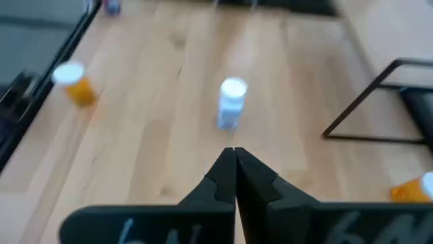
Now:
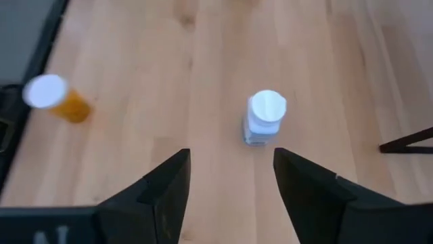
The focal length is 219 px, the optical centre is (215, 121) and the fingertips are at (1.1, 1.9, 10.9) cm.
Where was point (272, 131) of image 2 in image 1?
[238, 108]
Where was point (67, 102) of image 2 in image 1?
[82, 85]
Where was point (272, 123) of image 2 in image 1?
[237, 99]
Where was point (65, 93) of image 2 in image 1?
[82, 77]
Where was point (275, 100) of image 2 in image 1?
[238, 82]
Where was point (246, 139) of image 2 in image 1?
[219, 123]
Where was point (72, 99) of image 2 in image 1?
[85, 83]
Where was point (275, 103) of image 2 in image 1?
[238, 83]
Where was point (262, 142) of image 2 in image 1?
[232, 124]
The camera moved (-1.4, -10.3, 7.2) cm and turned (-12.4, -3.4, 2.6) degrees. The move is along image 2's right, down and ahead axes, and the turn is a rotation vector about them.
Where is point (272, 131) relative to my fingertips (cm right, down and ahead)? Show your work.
Same point in image 1: (238, 108)
Lens distortion: small
Without the rotation = (238, 108) rotated by (12.4, 3.4, -2.6) degrees = (251, 57)
Shift in y = 57 - 131 = -74 px
Pixels from centre = 57 - 121 = -64 px
Depth = (focal length · move down - pixels from centre · move ahead) / shift = (219 · (-10.3) - (-64) · 7.2) / (-74) = (-2255.7 - (-460.8)) / (-74) = -1794.9 / (-74) = 24.3 cm
Right of the camera = (x - centre x) · depth / focal length = (272 - 215) · 24.3 / 219 = 6.3 cm
Down from the camera = (y - centre y) · depth / focal length = (131 - 121) · 24.3 / 219 = 1.1 cm
Offset = (right, down, depth) - fingertips = (6.3, 1.1, 24.3) - (1.1, 1.9, 10.9) = (5.2, -0.8, 13.4) cm
Between the fingers? no
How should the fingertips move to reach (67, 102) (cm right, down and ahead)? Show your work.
Same point in image 1: (82, 85)
Lens distortion: small
Without the rotation = (82, 85) rotated by (12.4, 3.4, -2.6) degrees = (90, 42)
Shift in y = 42 - 102 = -60 px
Pixels from centre = 42 - 121 = -79 px
Depth = (focal length · move down - pixels from centre · move ahead) / shift = (219 · (-10.3) - (-79) · 7.2) / (-60) = (-2255.7 - (-568.8)) / (-60) = -1686.9 / (-60) = 28.1 cm
Right of the camera = (x - centre x) · depth / focal length = (67 - 215) · 28.1 / 219 = -19.0 cm
Down from the camera = (y - centre y) · depth / focal length = (102 - 121) · 28.1 / 219 = -2.4 cm
Offset = (right, down, depth) - fingertips = (-19.0, -2.4, 28.1) - (1.1, 1.9, 10.9) = (-20.1, -4.3, 17.2) cm
Between the fingers? no
